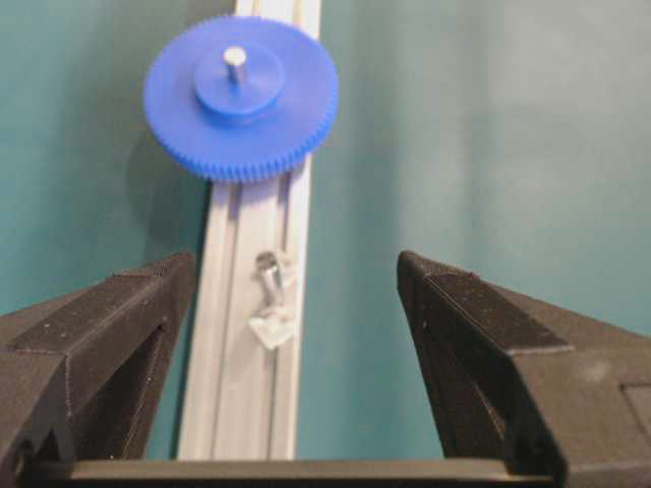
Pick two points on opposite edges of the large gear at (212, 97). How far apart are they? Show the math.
Actual size ≈ 12.3 cm
Opposite edges: (145, 94), (337, 104)
Apparent size = sqrt((337 - 145)^2 + (104 - 94)^2) = 192 px
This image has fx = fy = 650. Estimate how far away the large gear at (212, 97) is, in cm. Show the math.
Depth = focal length * actual size / apparent size = 650 * 12.3 / 192 = 41.6 cm
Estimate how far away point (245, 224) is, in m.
0.41
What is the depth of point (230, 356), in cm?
36.9
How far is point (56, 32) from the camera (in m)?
0.52
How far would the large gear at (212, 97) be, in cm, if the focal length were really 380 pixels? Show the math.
Depth = focal length * actual size / apparent size = 380 * 12.3 / 192 = 24.3 cm
